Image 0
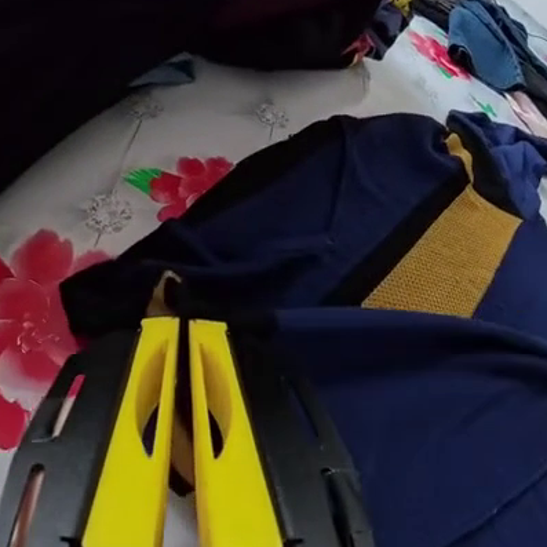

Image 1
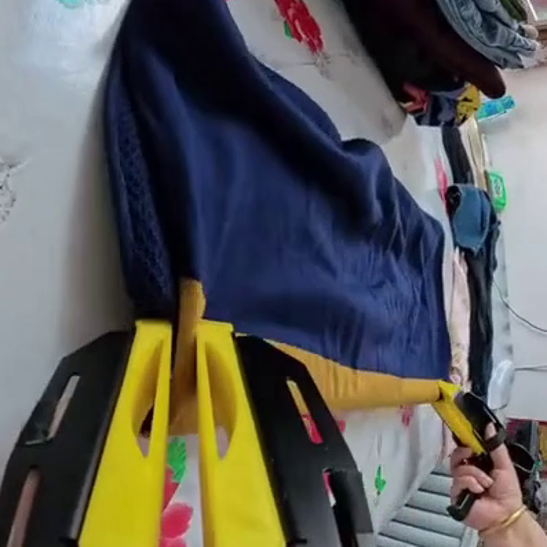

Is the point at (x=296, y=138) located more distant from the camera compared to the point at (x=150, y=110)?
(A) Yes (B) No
(A)
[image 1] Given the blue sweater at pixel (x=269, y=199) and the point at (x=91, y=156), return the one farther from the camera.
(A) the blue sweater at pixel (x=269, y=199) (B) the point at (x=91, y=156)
(A)
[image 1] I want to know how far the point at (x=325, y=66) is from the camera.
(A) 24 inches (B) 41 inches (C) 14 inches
(C)
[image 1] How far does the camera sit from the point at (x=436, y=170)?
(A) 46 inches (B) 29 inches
(B)
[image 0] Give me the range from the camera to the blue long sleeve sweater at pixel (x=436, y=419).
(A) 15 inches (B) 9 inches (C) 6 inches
(B)
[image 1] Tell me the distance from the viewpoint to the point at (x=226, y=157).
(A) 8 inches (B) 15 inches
(A)
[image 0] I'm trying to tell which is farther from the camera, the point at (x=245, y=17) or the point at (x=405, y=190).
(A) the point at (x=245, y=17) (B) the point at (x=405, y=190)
(B)
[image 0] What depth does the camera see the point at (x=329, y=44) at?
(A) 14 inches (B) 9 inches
(A)
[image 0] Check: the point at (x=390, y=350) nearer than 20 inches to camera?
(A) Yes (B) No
(A)
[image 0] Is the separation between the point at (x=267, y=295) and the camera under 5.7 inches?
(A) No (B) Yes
(A)
